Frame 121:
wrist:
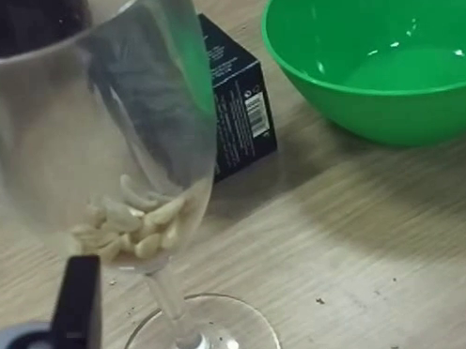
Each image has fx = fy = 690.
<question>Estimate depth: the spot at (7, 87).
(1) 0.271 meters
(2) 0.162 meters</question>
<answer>(2) 0.162 meters</answer>
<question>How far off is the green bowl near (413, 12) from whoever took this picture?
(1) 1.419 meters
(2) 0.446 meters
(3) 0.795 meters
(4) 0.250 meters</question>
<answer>(2) 0.446 meters</answer>
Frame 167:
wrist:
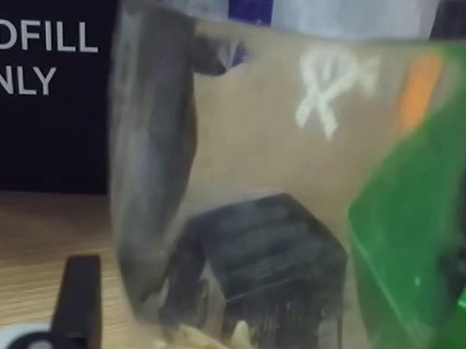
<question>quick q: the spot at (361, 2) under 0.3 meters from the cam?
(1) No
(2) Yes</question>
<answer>(2) Yes</answer>
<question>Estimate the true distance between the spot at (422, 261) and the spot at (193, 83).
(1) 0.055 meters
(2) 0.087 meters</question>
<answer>(1) 0.055 meters</answer>
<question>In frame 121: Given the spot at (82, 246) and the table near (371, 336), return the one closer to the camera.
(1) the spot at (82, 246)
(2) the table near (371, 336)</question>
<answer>(1) the spot at (82, 246)</answer>
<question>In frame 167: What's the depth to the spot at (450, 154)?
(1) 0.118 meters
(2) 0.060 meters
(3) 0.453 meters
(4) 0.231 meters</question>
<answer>(1) 0.118 meters</answer>
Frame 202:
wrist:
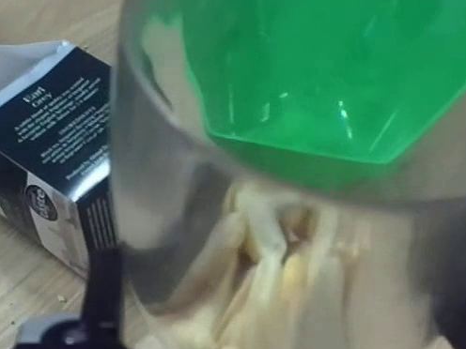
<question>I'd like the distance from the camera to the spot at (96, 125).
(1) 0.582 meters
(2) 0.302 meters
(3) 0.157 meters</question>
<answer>(2) 0.302 meters</answer>
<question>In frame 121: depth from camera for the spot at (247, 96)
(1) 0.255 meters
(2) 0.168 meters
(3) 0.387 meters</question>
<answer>(3) 0.387 meters</answer>
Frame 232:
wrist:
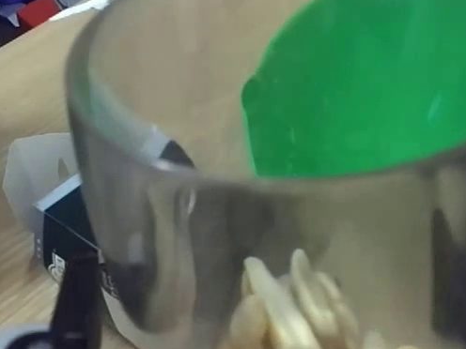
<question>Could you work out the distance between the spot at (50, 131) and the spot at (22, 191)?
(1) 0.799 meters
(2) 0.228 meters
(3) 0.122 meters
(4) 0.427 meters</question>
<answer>(3) 0.122 meters</answer>
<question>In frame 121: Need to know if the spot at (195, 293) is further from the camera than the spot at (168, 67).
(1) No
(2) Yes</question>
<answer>(2) Yes</answer>
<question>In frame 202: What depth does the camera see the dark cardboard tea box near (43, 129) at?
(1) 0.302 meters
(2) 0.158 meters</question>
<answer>(1) 0.302 meters</answer>
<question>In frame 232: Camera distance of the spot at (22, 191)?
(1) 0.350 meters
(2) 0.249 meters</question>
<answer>(1) 0.350 meters</answer>
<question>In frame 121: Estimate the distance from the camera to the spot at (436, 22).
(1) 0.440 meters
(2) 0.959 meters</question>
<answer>(1) 0.440 meters</answer>
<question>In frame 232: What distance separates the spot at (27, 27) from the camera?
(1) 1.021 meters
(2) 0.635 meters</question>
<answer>(1) 1.021 meters</answer>
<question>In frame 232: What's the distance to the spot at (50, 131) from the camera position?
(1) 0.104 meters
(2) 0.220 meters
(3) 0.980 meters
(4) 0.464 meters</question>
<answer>(4) 0.464 meters</answer>
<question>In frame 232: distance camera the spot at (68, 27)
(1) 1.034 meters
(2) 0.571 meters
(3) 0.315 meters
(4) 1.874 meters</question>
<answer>(2) 0.571 meters</answer>
